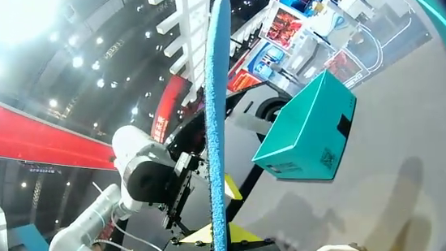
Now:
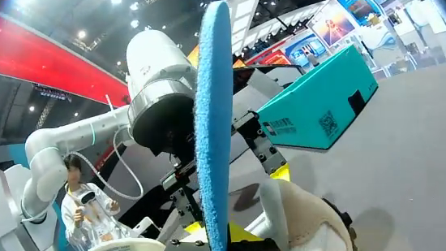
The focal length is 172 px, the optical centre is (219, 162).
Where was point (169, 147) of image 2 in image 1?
moved
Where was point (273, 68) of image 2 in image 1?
[245, 92]
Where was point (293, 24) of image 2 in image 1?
[247, 39]
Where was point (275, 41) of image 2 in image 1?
[234, 61]
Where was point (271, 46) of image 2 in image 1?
[233, 68]
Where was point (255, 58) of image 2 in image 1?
hidden
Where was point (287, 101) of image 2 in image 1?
[290, 153]
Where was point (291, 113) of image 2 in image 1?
[295, 159]
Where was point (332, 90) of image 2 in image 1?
[323, 127]
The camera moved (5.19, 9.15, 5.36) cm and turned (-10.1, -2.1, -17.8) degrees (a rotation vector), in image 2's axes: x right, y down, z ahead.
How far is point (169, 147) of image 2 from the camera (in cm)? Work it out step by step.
Same point in image 1: it moved, so can't triangulate
Depth ~ 17.5 cm
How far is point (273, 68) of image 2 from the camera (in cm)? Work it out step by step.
Same point in image 1: (245, 92)
Lens distortion: too large to triangulate
Depth ~ 246.1 cm
